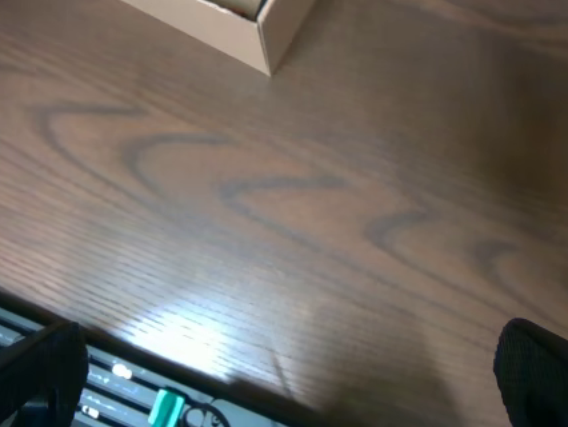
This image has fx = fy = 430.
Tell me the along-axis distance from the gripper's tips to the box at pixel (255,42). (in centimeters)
28.8 cm.
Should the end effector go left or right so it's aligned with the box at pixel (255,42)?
Left.
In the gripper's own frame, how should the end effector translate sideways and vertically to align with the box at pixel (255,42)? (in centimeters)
Left by 2.8 cm; up by 4.0 cm.
